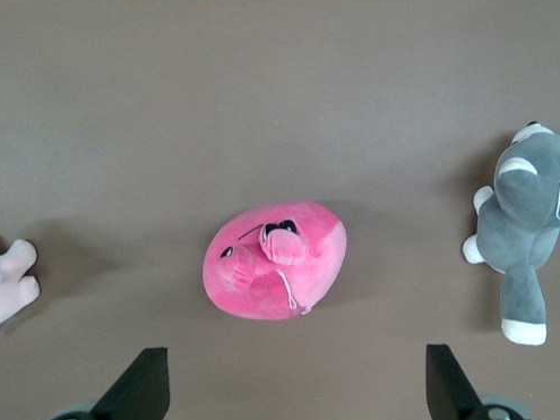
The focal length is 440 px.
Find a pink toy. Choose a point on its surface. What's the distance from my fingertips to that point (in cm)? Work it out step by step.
Where the fingertips would meet: pixel (297, 353), depth ~ 16.4 cm
Pink toy: pixel (272, 263), depth ~ 48.1 cm
Forward = object depth - fingertip depth = 48.1 - 16.4 = 31.7 cm
Right of the fingertips ~ -4.9 cm
Down from the fingertips ~ 1.6 cm
Distance = sqrt(forward**2 + right**2 + down**2) = sqrt(31.7**2 + (-4.9)**2 + 1.6**2) = 32.1 cm
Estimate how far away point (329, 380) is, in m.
0.656
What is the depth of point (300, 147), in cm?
63.4
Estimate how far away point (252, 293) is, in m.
0.501
